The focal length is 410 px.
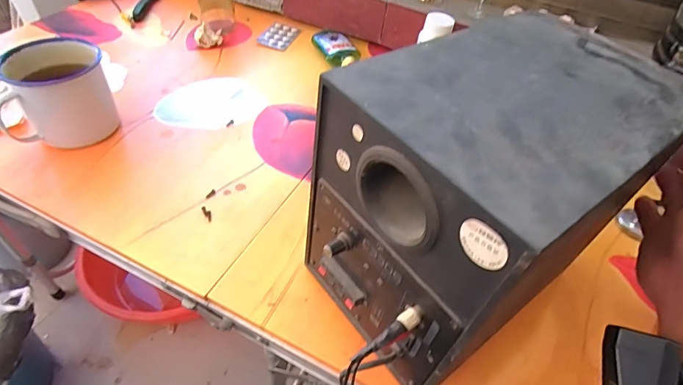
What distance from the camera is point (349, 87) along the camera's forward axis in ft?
0.82

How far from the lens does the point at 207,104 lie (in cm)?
57.9

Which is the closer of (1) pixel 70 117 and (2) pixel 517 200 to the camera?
(2) pixel 517 200

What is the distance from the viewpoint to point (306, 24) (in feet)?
2.48

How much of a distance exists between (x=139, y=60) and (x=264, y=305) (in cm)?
46.8

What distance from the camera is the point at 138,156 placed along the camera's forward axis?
19.87 inches

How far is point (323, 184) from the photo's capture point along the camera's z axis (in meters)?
0.32

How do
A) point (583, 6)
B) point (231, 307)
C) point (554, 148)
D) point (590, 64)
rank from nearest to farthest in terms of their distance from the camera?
1. point (554, 148)
2. point (590, 64)
3. point (231, 307)
4. point (583, 6)

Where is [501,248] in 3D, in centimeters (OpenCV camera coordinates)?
(7.8, 2.7, 19.9)

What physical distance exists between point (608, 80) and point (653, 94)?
0.03 m

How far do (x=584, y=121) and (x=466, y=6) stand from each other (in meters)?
0.51

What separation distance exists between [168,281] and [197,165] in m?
0.15

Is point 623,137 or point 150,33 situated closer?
point 623,137

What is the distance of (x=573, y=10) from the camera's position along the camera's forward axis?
0.65 metres

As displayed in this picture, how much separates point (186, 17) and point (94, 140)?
0.34 metres

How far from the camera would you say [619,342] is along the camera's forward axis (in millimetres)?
232

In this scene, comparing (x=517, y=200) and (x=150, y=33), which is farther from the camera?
(x=150, y=33)

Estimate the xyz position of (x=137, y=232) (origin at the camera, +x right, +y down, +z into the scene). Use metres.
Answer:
(-0.214, 0.042, 0.430)

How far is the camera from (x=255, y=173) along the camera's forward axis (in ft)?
1.66

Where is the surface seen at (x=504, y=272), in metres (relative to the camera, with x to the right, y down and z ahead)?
(0.080, 0.039, 0.202)

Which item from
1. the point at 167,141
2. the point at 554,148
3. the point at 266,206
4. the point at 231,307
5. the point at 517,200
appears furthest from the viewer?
the point at 167,141

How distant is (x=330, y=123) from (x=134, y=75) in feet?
1.53

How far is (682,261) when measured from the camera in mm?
260
